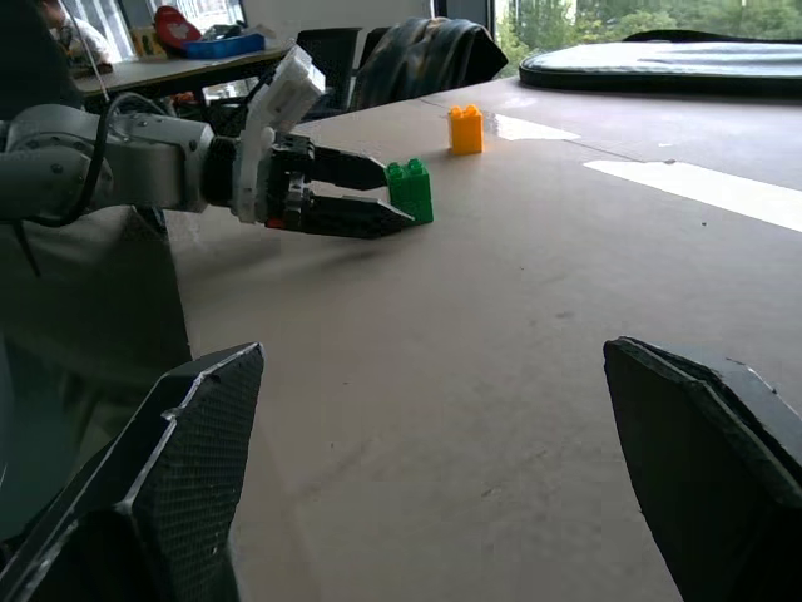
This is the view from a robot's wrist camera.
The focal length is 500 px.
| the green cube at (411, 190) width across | 3.0 centimetres |
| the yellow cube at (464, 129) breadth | 3.4 centimetres |
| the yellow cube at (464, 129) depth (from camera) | 49.9 centimetres |
